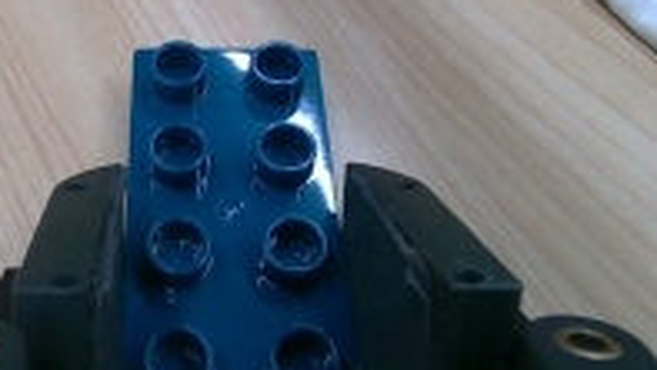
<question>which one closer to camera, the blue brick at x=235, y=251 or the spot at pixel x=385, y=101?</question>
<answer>The blue brick at x=235, y=251, I think.</answer>
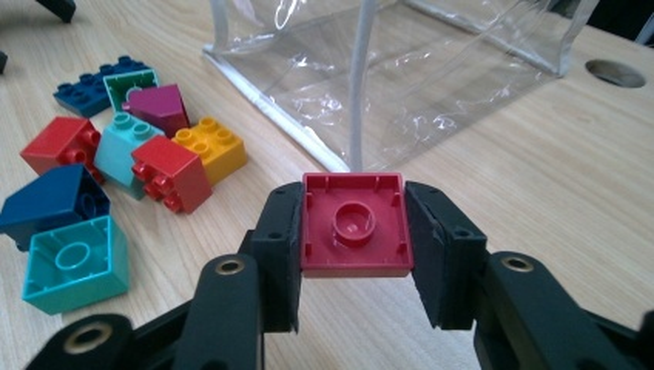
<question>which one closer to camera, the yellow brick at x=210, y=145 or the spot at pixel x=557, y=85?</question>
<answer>The yellow brick at x=210, y=145, I think.</answer>
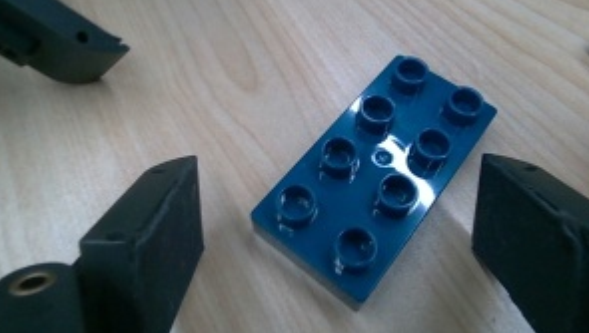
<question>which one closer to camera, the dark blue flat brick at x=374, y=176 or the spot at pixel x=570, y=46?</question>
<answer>The dark blue flat brick at x=374, y=176, I think.</answer>
